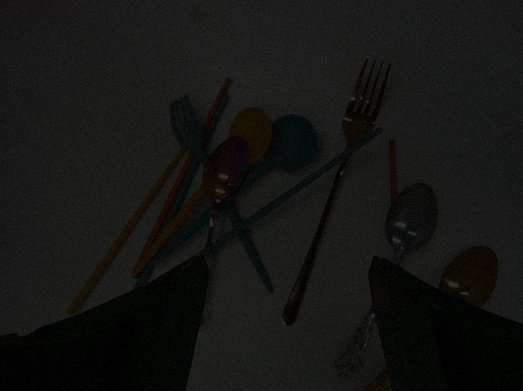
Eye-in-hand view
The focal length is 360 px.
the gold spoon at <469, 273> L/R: right
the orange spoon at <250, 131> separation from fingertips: 6 in
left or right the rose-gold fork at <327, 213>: right
